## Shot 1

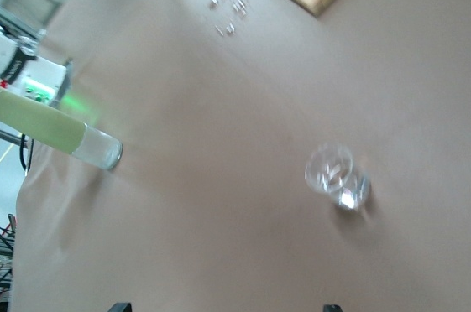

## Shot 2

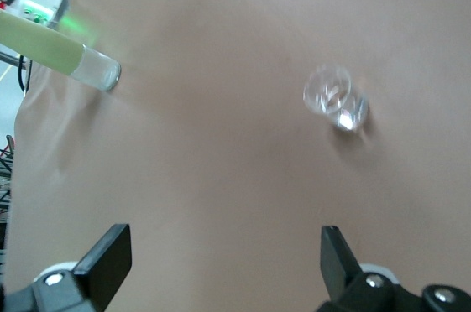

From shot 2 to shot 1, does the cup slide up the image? no
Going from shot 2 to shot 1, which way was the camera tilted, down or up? up
